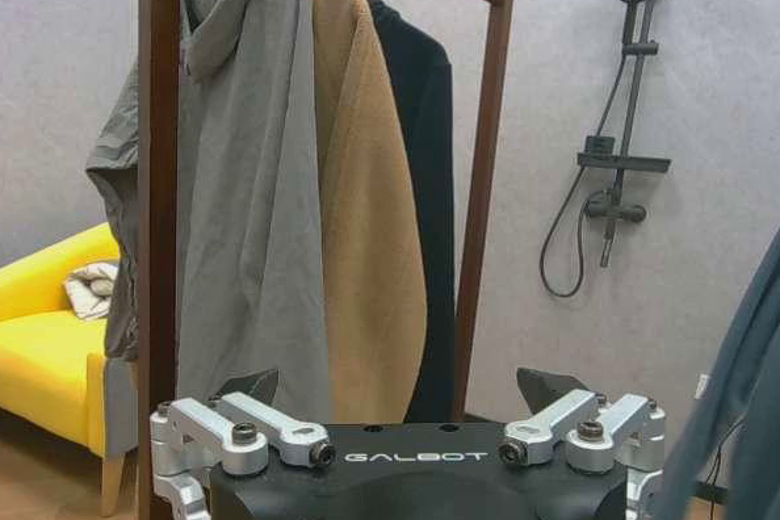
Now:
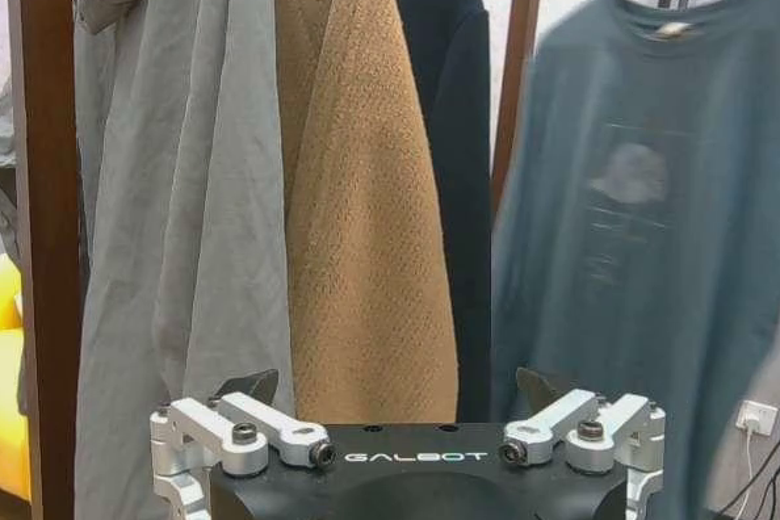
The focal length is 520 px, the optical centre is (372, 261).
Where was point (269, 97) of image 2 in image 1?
[311, 130]
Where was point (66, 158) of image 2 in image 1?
[171, 163]
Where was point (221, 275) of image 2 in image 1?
[284, 230]
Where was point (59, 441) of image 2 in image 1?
[160, 354]
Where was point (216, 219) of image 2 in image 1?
[281, 199]
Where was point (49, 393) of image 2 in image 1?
[155, 320]
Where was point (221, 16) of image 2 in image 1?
[286, 85]
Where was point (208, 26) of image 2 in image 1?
[278, 91]
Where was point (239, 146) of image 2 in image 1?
[295, 158]
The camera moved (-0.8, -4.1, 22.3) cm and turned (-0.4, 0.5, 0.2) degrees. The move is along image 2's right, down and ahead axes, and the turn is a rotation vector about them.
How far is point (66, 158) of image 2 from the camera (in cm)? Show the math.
In image 1: (171, 163)
Lens distortion: small
Without the rotation = (171, 163) rotated by (0.4, -0.5, -0.2) degrees = (165, 160)
Shift in x = 165 - 66 = 99 px
Pixels from centre = 165 - 372 = -207 px
Depth = (focal length × move right - pixels from centre × move ahead) / shift = (520 × (-0.8) - (-207) × 22.3) / 99 = (-416 - (-4616.1)) / 99 = 4200.1 / 99 = 42.4 cm
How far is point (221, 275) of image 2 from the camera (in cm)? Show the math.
In image 1: (284, 230)
Lens distortion: small
Without the rotation = (284, 230) rotated by (0.4, -0.5, -0.2) degrees = (279, 227)
Shift in x = 279 - 221 = 58 px
Pixels from centre = 279 - 372 = -93 px
Depth = (focal length × move right - pixels from centre × move ahead) / shift = (520 × (-0.8) - (-93) × 22.3) / 58 = (-416 - (-2073.9)) / 58 = 1657.9 / 58 = 28.6 cm
